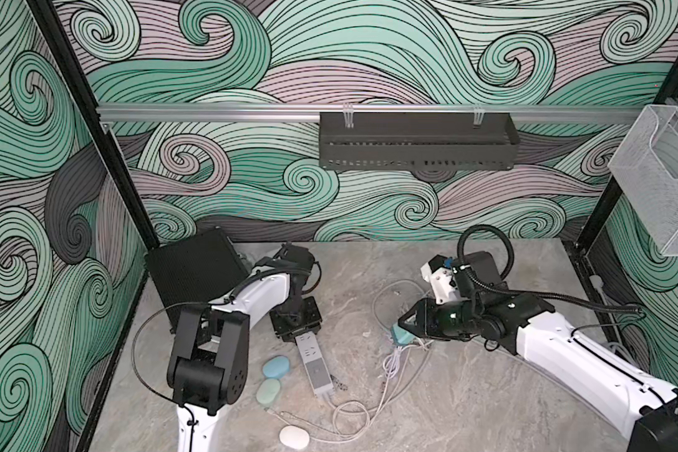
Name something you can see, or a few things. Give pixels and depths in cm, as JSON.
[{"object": "white earbud case", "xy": [294, 436], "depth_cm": 87.8}]
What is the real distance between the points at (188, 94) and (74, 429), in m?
0.735
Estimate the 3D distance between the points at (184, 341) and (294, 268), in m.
0.244
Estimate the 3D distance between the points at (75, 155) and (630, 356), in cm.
130.0
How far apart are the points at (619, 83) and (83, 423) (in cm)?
132.6
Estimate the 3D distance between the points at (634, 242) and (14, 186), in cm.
127.6
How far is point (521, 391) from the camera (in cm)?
96.5
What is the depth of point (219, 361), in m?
0.600
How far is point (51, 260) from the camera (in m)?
0.856
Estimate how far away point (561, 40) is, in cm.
87.5
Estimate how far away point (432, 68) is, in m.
0.917
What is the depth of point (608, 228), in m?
1.172
